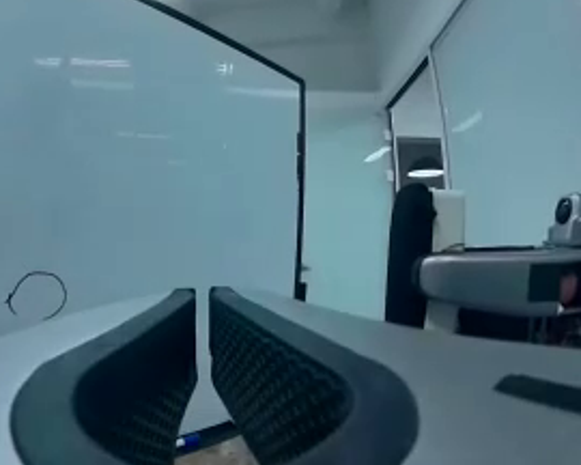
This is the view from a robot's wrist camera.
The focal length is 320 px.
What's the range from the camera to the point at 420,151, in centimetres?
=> 283.5 cm
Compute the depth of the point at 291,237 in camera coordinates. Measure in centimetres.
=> 86.6 cm
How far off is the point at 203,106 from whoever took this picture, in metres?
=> 0.625 m
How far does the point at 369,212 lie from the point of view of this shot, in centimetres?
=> 282.6 cm
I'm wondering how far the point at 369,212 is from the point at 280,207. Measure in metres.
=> 2.113 m
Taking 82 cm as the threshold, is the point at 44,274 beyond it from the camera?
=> no
